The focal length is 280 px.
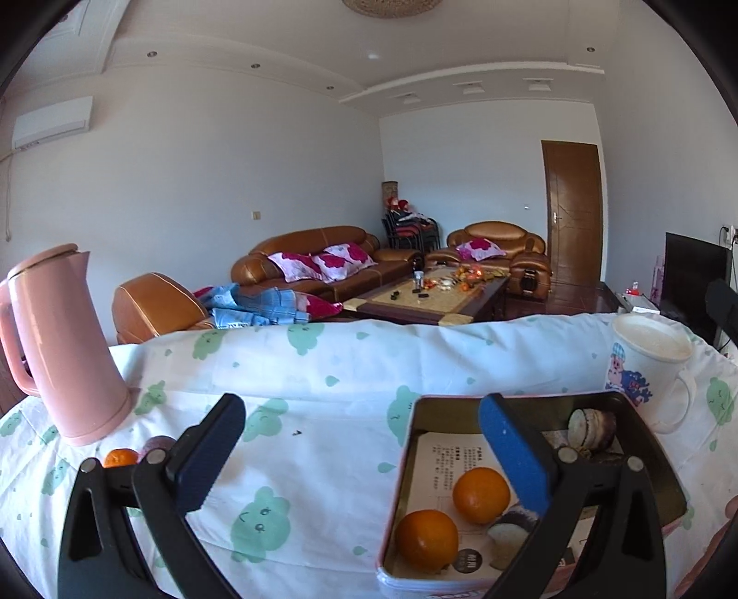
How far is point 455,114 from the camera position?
3356mm

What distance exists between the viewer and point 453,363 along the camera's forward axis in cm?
27.3

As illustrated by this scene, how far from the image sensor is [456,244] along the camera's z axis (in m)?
3.61

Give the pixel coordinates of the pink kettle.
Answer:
[60,350]

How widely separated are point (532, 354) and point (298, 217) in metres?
3.21

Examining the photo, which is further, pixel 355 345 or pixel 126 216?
pixel 126 216

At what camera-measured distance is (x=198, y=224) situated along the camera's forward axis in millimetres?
2175

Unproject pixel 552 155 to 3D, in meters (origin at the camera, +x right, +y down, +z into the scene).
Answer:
(2.723, -2.275, 2.820)

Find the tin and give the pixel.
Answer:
[655,478]

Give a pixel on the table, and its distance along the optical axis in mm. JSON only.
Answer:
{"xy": [323, 369], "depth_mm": 293}

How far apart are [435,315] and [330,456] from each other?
1215mm

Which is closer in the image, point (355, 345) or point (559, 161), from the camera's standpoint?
point (355, 345)

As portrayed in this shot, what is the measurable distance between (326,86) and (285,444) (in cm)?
404.2

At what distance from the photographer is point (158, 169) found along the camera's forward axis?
5.680 ft

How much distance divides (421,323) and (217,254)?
2040 millimetres

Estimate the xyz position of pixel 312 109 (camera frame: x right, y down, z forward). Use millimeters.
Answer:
(-630, -2694, 2942)

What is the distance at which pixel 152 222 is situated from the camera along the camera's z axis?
5.947 ft

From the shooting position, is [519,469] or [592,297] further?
[592,297]

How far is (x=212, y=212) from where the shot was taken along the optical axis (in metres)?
2.26

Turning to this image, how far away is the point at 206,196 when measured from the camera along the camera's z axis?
2.18m

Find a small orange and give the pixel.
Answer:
[121, 457]
